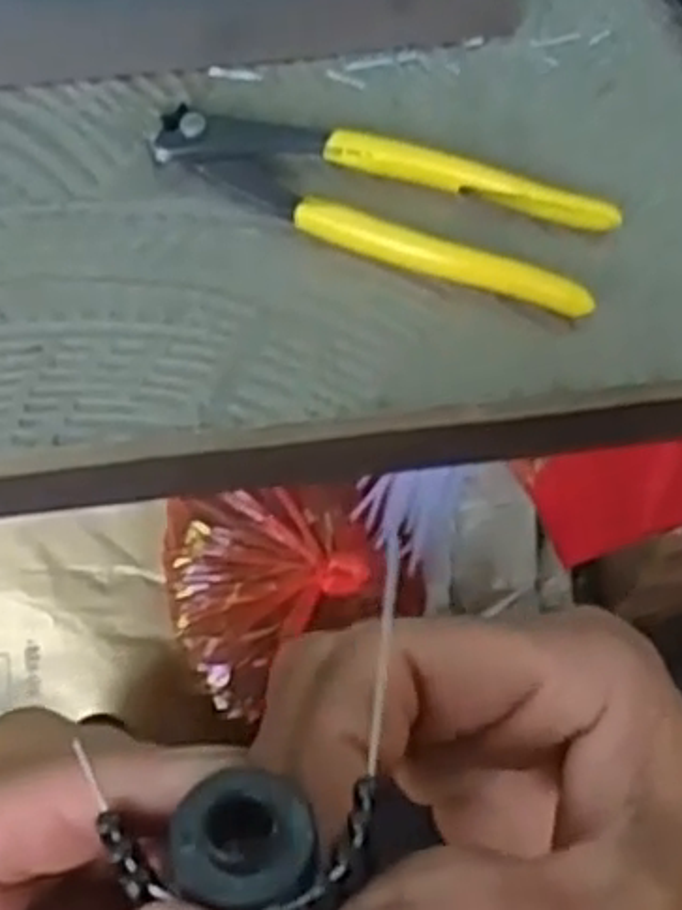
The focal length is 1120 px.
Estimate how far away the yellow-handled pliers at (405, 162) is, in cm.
39.6
